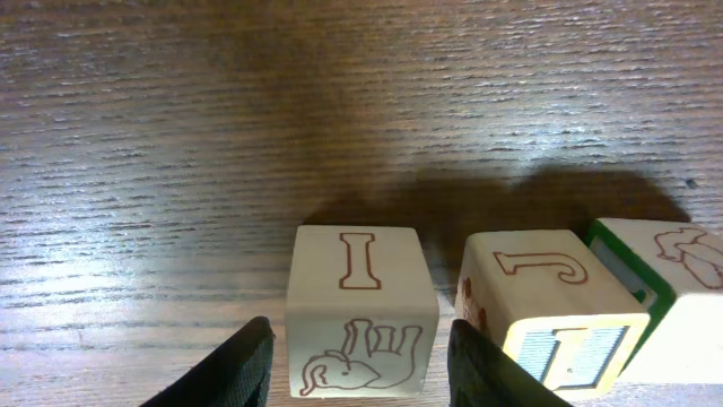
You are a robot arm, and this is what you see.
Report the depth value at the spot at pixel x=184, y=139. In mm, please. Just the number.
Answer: 82
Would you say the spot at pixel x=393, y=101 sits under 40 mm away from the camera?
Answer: Nope
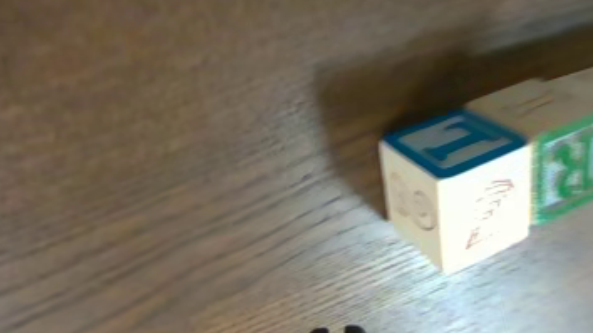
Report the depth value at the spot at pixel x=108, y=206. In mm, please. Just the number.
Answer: 134
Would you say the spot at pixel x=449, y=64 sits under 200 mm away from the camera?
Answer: Yep
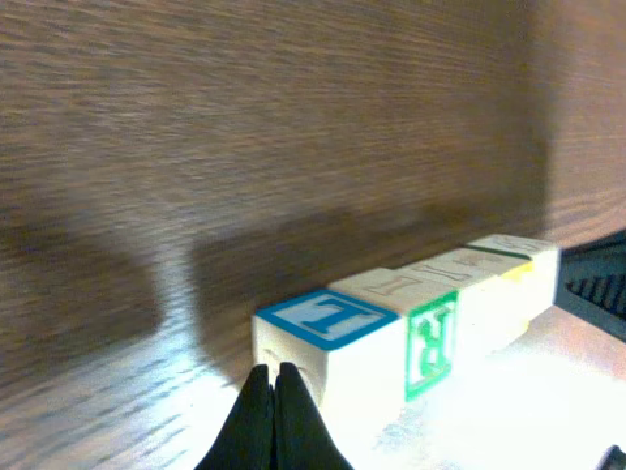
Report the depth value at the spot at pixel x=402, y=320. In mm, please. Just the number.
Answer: 119
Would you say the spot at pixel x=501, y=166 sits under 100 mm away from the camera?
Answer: Nope
